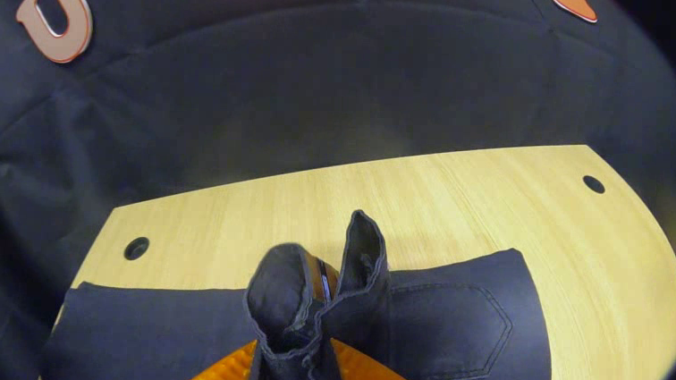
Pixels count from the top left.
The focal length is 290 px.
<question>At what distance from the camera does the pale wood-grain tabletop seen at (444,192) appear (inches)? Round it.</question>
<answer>I'd say 18 inches.</answer>
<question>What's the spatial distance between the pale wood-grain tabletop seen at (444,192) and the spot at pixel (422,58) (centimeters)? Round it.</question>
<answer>It comes to 24 centimeters.</answer>
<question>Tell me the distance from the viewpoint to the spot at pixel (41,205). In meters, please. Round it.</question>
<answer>The depth is 0.45 meters.</answer>
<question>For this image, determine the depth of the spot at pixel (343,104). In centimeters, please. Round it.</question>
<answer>Around 43 centimeters.</answer>
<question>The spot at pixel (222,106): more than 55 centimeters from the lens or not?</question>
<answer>No.</answer>
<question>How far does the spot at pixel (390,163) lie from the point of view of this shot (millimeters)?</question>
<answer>The depth is 523 millimeters.</answer>
